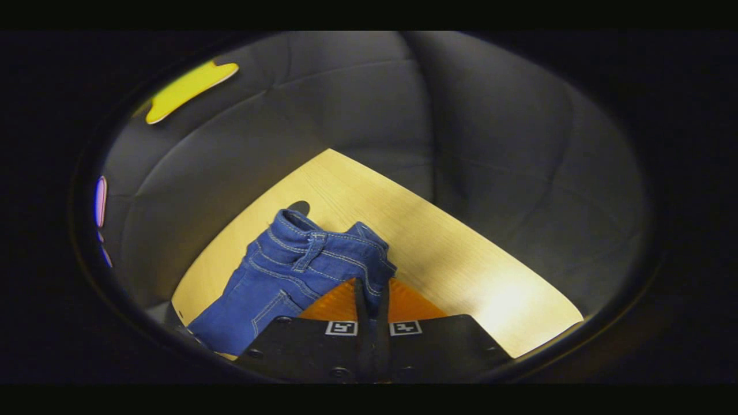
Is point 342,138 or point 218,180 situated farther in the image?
point 342,138

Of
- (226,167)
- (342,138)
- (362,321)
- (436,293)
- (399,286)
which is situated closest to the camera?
(362,321)

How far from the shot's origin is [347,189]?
0.289 meters

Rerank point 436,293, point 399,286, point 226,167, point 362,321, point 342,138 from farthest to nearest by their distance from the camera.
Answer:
point 342,138 → point 226,167 → point 436,293 → point 399,286 → point 362,321

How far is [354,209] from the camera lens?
0.264 meters

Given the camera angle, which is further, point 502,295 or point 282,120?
point 282,120

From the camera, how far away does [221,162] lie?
0.732ft

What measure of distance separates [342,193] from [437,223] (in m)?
0.155

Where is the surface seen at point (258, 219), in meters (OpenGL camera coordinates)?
(-0.216, -0.016, -0.310)

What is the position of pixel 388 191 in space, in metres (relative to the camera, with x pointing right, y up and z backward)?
(0.027, 0.034, -0.266)

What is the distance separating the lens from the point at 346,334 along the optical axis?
0.063 metres

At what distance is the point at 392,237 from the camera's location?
0.739 feet

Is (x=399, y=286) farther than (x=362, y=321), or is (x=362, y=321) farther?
(x=399, y=286)

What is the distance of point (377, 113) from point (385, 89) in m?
0.067

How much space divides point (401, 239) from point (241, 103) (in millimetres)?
323

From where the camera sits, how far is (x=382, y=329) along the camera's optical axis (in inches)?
2.75

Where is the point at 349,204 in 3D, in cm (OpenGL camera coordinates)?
(-3.1, 1.3, -27.2)

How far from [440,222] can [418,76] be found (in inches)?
14.26

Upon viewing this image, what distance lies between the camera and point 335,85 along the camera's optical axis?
0.252m

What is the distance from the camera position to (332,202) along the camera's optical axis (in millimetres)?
282

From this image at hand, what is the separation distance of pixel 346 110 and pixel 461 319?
0.388m

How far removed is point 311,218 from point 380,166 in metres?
0.259

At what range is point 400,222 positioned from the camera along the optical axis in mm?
233
